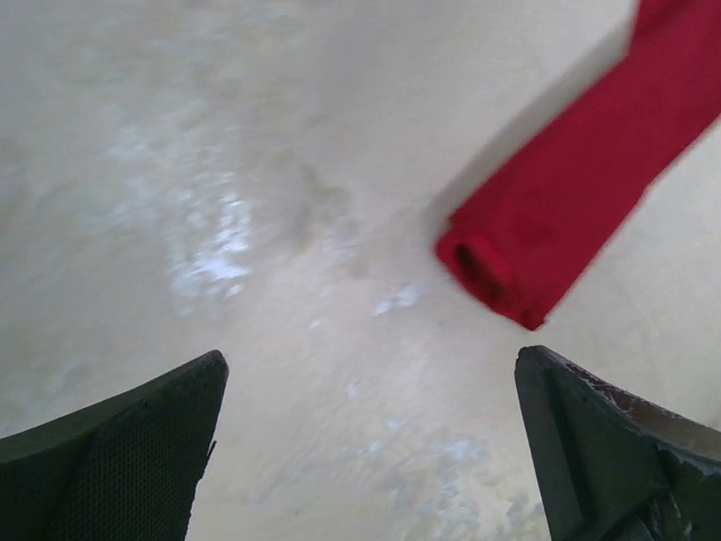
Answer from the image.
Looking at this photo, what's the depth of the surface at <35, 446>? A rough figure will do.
8cm.
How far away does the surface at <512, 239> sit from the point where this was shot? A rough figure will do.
26cm.
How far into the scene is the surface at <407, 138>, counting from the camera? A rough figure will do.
28cm.
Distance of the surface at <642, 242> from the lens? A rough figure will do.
30cm.
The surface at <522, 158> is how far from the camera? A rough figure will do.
26cm.
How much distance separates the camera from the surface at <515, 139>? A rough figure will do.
28cm.
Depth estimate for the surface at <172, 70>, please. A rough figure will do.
27cm.
